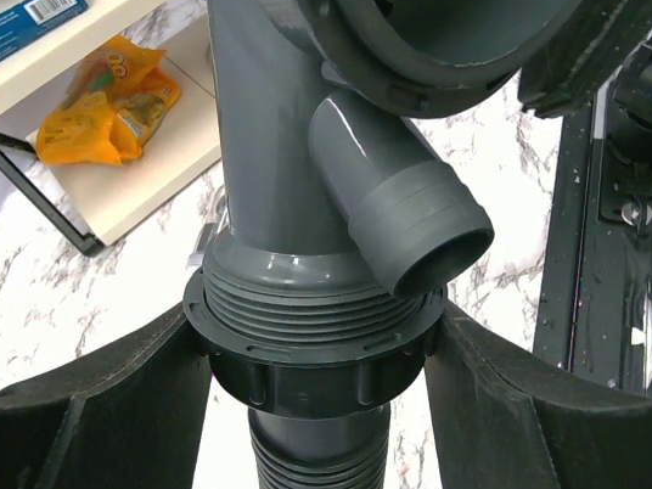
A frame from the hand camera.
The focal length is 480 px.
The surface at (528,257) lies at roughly 19.2in from the camera.
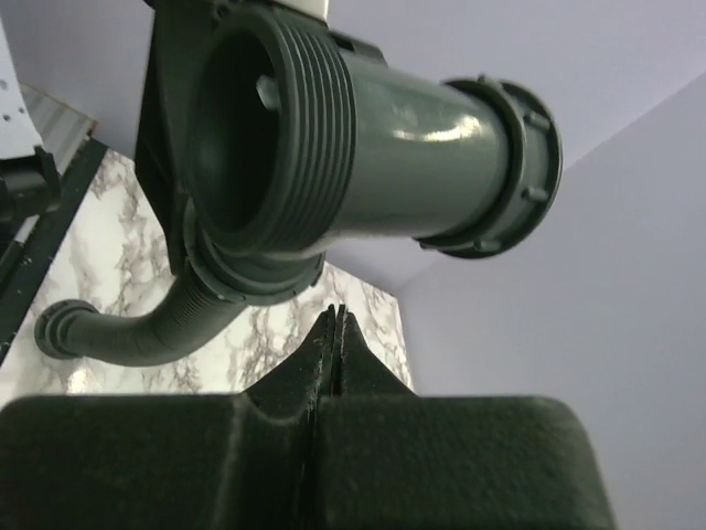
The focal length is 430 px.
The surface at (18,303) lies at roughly 19.8in from the camera.
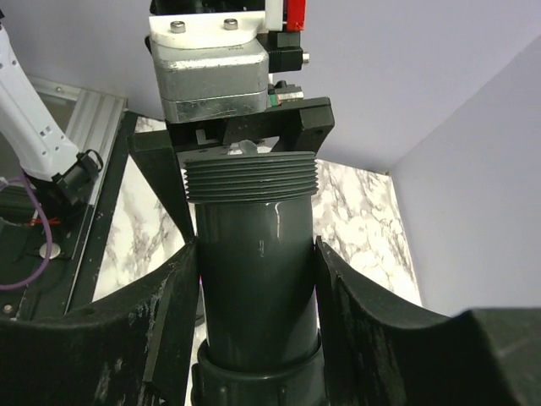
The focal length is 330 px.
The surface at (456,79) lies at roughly 28.5in from the camera.
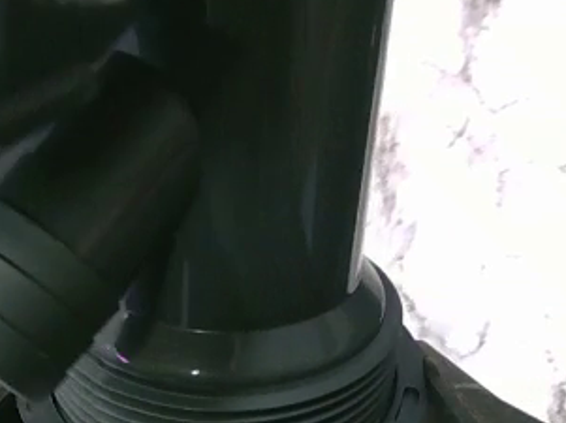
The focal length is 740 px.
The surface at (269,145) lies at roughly 3.4in from the camera.
